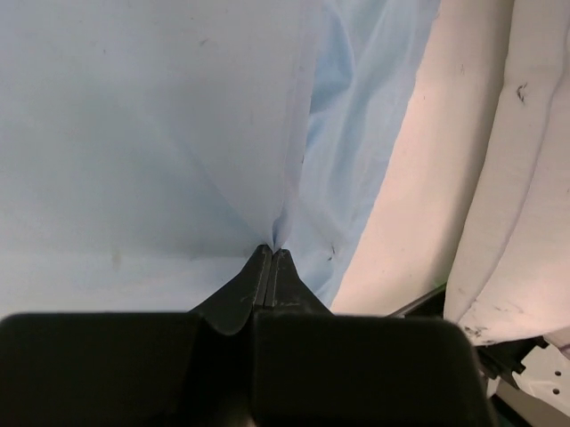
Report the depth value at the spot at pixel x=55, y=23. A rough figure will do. 20 cm.
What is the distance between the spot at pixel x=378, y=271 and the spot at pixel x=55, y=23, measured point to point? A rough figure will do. About 41 cm, straight-line.
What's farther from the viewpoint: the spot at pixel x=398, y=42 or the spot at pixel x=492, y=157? The spot at pixel x=492, y=157 is the more distant one.
